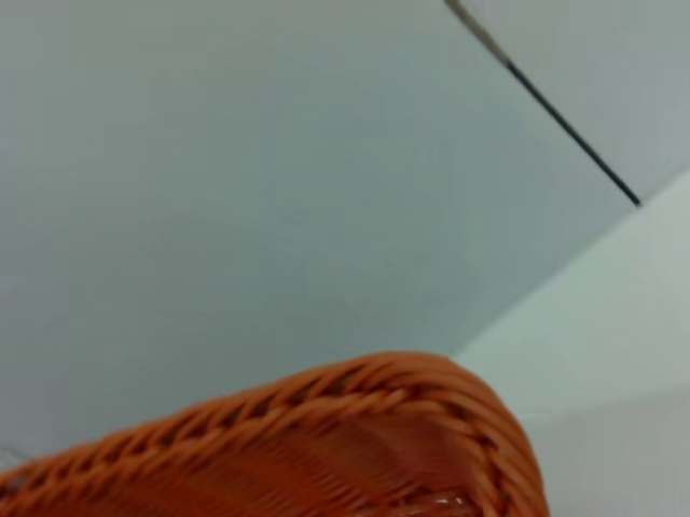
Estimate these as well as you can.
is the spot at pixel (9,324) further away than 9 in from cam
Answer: yes
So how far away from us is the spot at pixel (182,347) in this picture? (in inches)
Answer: 15.5 in
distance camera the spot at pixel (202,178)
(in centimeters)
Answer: 36.8 cm
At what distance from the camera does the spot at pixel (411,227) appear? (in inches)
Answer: 15.6 in
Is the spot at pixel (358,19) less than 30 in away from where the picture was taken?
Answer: yes
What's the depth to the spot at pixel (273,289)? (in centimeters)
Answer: 38.8 cm
